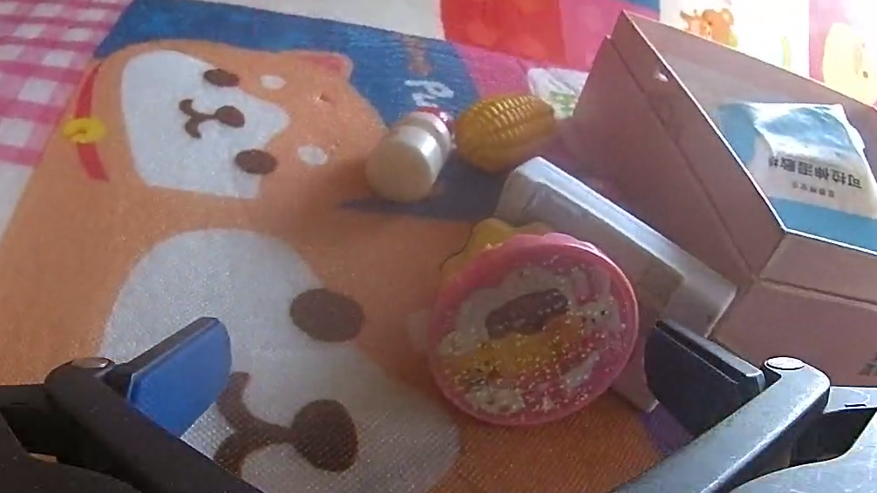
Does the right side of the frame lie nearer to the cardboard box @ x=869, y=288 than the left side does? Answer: yes
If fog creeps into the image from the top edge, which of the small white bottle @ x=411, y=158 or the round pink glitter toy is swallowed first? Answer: the small white bottle
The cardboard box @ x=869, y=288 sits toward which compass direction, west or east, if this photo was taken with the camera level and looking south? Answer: west
